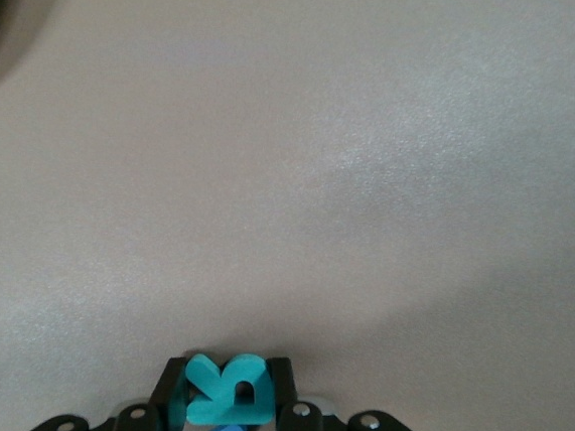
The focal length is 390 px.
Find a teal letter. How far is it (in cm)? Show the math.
Position in the image: (227, 390)
Edges: (230, 361), (230, 425)
Size in the image = 425 - 361 = 64 px
Real size ~ 2.5 cm
Distance = focal length * real size / size in the image = 390 * 2.5 / 64 = 15.2 cm
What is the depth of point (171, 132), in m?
0.17
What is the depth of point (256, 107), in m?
0.16
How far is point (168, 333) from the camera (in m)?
0.16
